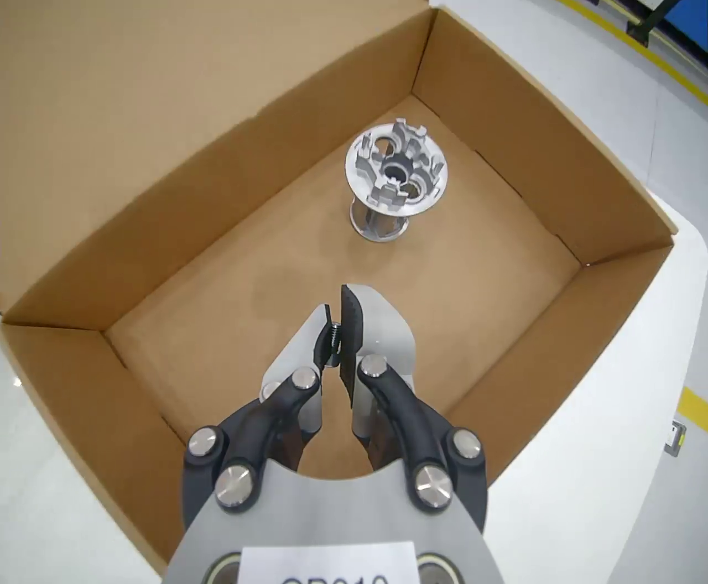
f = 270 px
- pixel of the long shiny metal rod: No long shiny metal rod in view
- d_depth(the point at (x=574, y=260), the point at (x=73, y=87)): 6.7 cm
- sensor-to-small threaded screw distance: 11.4 cm
